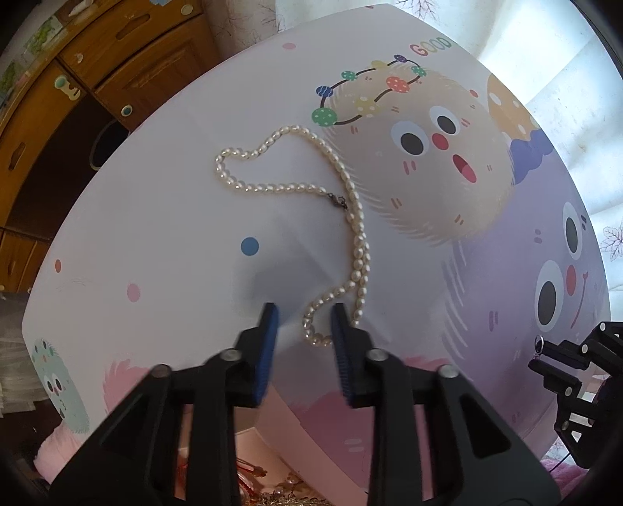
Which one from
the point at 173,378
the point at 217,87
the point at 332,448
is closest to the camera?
the point at 173,378

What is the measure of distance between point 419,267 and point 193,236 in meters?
0.140

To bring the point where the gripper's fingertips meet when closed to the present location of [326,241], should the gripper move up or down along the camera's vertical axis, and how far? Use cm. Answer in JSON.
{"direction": "up", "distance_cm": 3.7}

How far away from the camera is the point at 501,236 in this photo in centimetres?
13.8

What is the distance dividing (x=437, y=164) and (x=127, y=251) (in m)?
0.226

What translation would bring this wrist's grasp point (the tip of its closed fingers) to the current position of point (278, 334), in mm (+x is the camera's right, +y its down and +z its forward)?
(-16, 16, -2)

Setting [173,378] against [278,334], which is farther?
[278,334]

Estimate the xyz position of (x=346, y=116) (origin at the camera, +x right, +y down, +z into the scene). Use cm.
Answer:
(2.8, -8.9, 14.9)

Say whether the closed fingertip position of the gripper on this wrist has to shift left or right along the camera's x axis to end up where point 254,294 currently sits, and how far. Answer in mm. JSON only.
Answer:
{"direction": "left", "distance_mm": 29}

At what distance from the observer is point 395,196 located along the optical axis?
0.140 metres

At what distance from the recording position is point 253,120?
0.148 m

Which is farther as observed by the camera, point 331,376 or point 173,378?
point 331,376

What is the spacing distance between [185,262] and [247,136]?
3.58 inches

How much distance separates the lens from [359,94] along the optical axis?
0.500 ft

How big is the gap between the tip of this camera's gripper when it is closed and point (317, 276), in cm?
1.8

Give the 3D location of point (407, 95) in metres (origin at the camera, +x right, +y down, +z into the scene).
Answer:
(0.081, -0.121, 0.154)

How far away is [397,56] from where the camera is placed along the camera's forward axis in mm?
162

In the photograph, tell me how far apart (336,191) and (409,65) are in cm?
15.5

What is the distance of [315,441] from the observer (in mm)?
117

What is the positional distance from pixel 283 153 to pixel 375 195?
0.064 m

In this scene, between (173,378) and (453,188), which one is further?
(453,188)

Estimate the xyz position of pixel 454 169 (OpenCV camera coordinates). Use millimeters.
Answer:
(108, -55, 144)

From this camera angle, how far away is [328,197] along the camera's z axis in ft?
0.458

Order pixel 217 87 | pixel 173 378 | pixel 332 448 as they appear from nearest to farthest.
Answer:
1. pixel 173 378
2. pixel 332 448
3. pixel 217 87

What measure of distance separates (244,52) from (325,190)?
6.26 inches

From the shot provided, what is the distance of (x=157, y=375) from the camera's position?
0.205ft

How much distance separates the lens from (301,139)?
0.477ft
